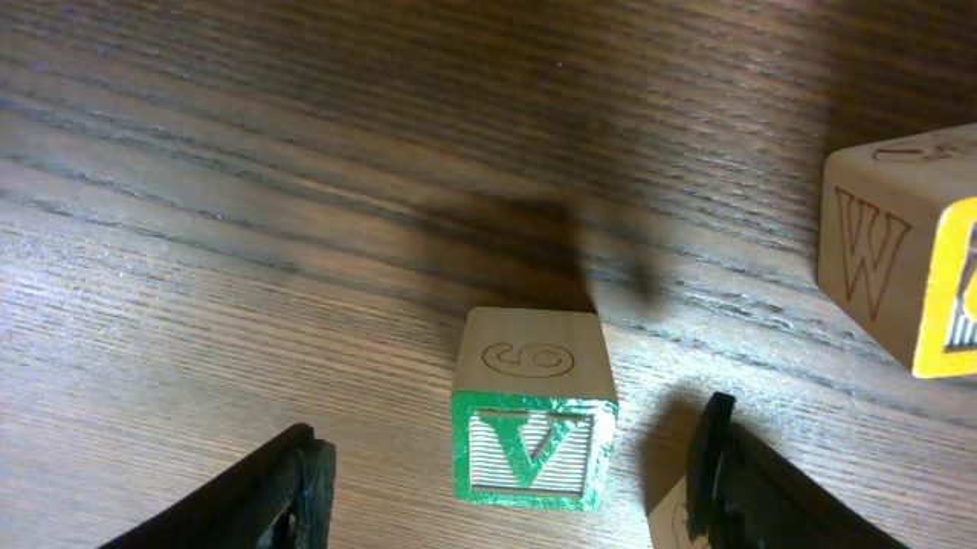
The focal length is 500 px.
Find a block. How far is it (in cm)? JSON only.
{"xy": [535, 397], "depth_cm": 8.7}
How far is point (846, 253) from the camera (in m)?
0.091
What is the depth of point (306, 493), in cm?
8.7
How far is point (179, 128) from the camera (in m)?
0.102
